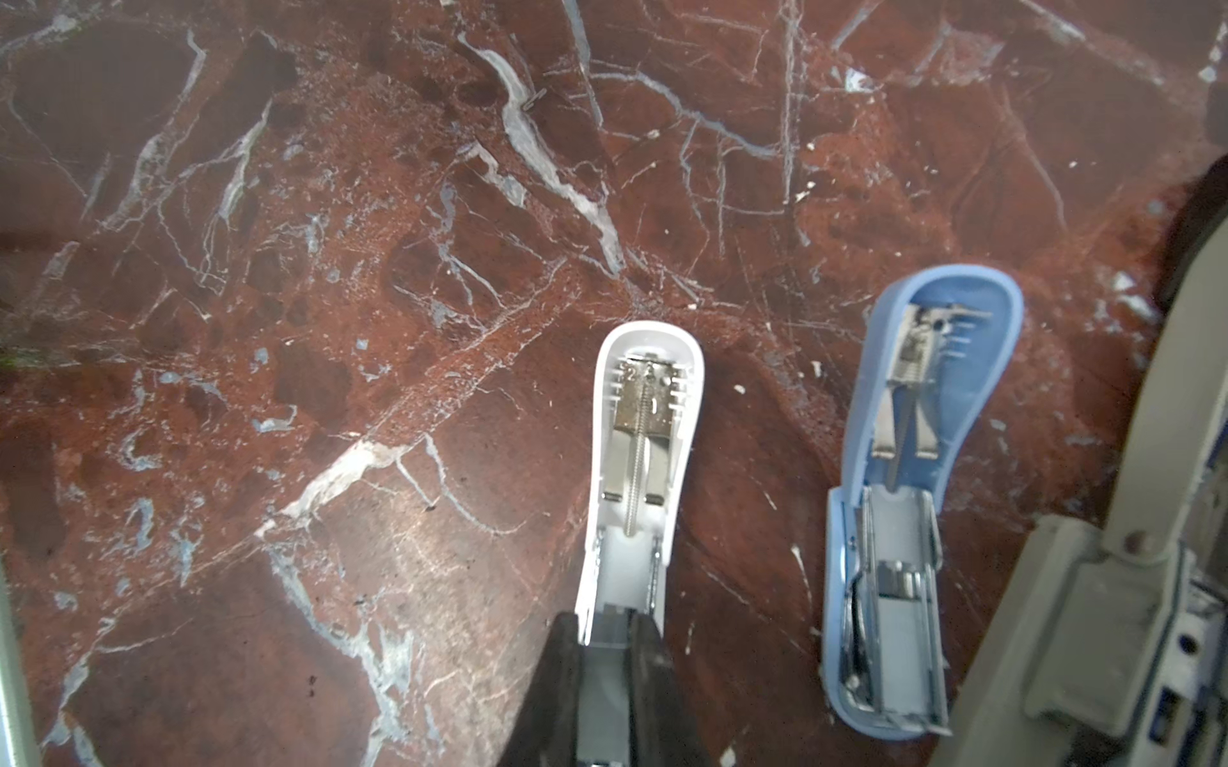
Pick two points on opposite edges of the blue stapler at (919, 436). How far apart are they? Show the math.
Physical size: about 11.0 cm
Opposite edges: (867, 734), (950, 265)
Size in the image = sqrt((950 - 867)^2 + (734 - 265)^2) = 476 px
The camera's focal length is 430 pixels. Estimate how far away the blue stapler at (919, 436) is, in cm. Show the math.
Depth = focal length * physical size / size in the image = 430 * 11.0 / 476 = 9.9 cm
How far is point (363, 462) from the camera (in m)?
0.145
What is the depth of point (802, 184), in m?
0.157
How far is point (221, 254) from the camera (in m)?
0.169
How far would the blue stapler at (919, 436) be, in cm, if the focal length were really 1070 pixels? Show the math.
Depth = focal length * physical size / size in the image = 1070 * 11.0 / 476 = 24.7 cm
